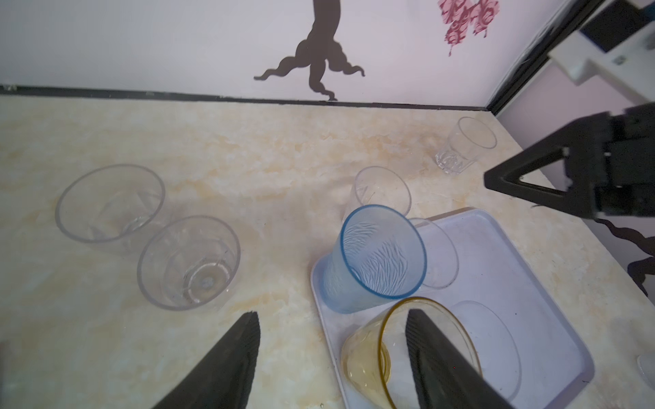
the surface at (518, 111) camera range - 70 cm
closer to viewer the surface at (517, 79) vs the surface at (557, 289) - the surface at (557, 289)
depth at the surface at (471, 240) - 42 cm
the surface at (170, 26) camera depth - 38 cm
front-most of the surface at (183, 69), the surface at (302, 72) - the surface at (183, 69)
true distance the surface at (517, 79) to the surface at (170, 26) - 88 cm
